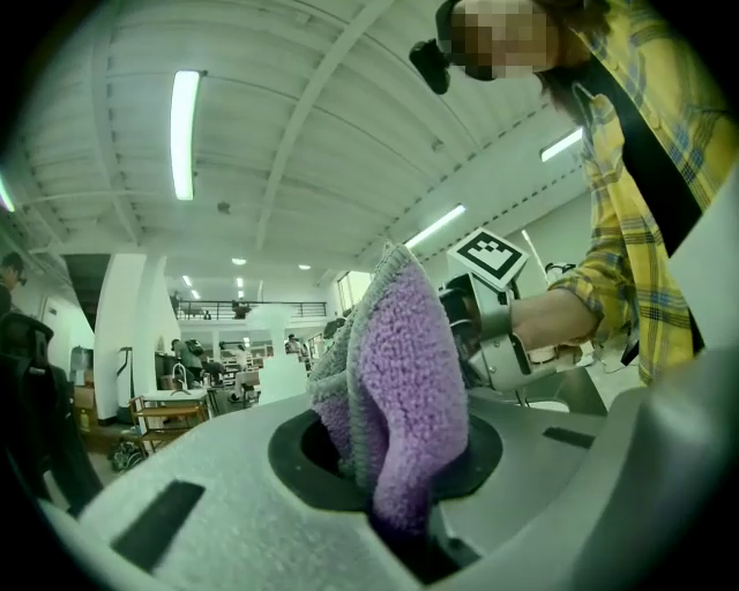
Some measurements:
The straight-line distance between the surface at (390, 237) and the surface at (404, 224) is 0.4 m.
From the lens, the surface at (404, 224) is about 2.9 m away.
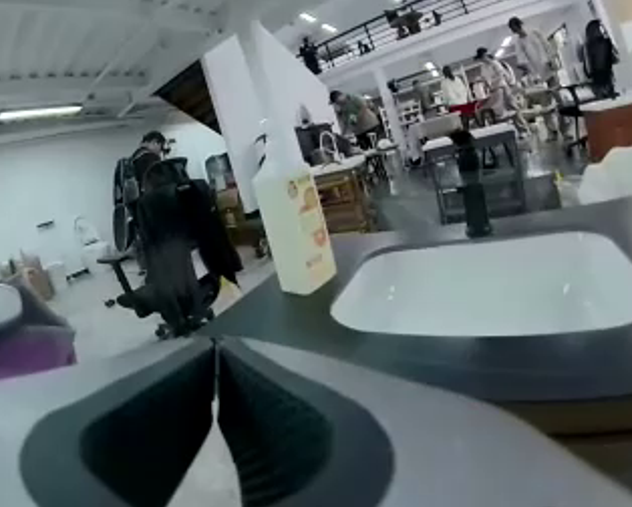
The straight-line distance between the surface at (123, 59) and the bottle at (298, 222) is 4.3 m.
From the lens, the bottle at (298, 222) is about 0.5 m away.
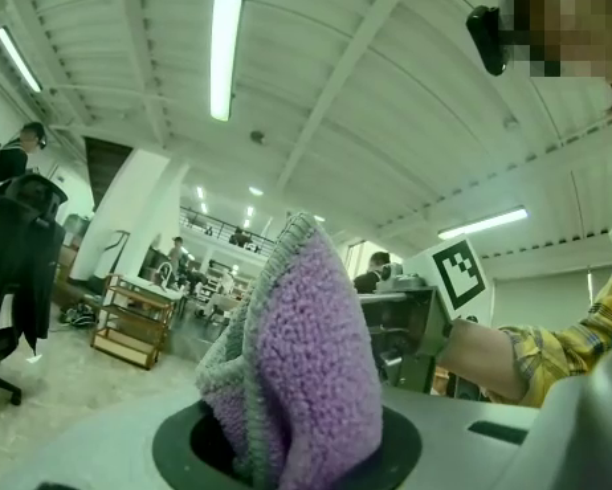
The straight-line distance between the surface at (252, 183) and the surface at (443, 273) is 3.1 m.
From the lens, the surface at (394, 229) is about 3.4 m away.
